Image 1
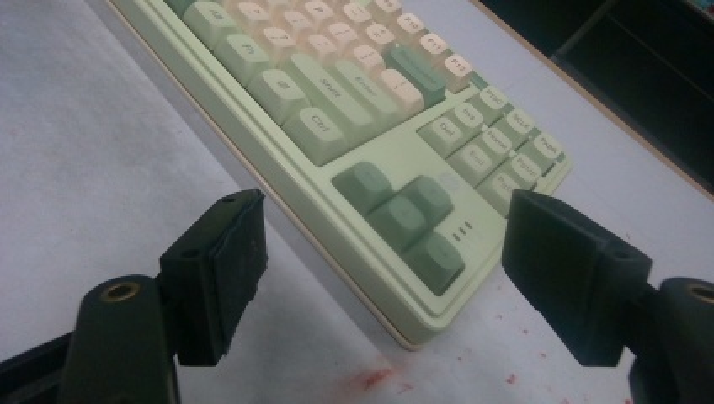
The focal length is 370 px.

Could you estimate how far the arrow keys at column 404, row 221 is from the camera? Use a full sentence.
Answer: The depth at the arrow keys at column 404, row 221 is 132 mm.
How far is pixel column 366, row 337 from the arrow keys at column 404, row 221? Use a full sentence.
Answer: The vector from pixel column 366, row 337 to the arrow keys at column 404, row 221 has a length of 44 mm.
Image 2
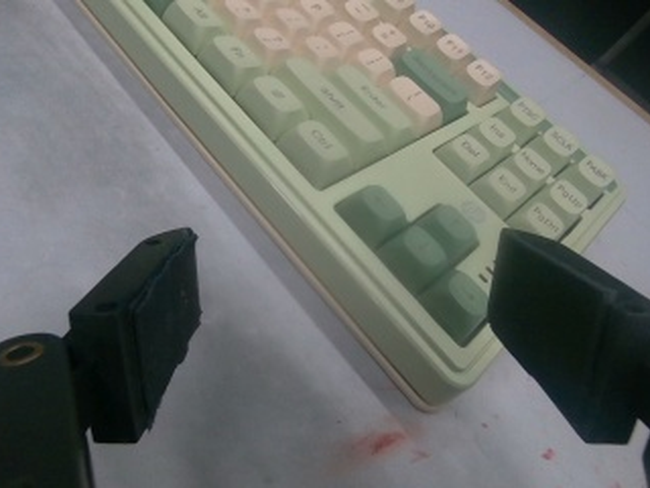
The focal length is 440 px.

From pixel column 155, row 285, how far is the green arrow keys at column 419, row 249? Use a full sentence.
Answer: The distance from pixel column 155, row 285 to the green arrow keys at column 419, row 249 is 84 mm.
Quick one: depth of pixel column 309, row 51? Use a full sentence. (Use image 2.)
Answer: In camera coordinates, pixel column 309, row 51 has a depth of 175 mm.
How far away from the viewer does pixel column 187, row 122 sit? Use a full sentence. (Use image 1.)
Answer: Pixel column 187, row 122 has a depth from the camera of 155 mm.
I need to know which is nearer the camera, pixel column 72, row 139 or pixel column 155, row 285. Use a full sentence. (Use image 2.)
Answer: Looking at pixel column 72, row 139 and pixel column 155, row 285, the camera sits closer to pixel column 155, row 285.
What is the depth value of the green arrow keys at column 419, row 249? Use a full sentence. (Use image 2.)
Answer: From the lens, the green arrow keys at column 419, row 249 are about 135 mm away.
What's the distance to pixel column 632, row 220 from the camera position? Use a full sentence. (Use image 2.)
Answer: The depth at pixel column 632, row 220 is 263 mm.
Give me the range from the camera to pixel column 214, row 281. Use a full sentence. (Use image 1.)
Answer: By my estimate, pixel column 214, row 281 is 68 mm from the camera.
